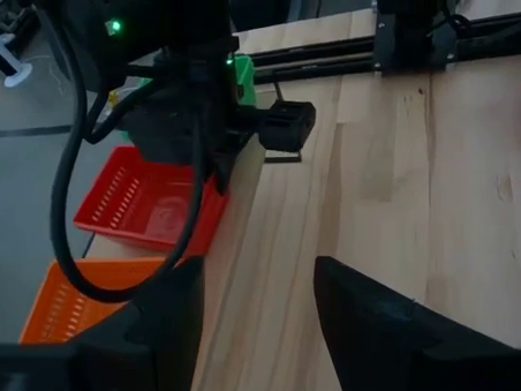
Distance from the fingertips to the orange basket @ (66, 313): thirteen inches.
